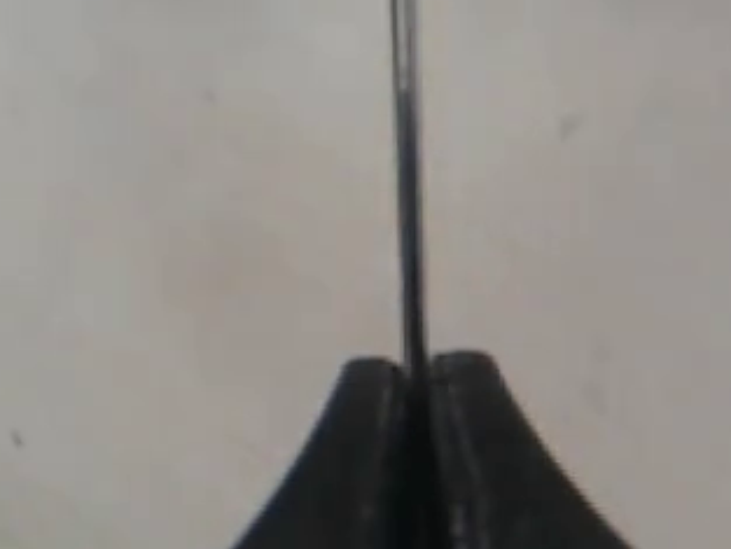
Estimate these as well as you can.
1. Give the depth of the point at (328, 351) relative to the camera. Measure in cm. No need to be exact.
23
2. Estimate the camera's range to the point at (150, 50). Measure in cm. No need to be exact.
25
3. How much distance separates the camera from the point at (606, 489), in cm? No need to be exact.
20
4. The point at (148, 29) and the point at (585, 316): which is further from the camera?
point at (148, 29)
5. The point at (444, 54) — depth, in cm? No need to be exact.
21
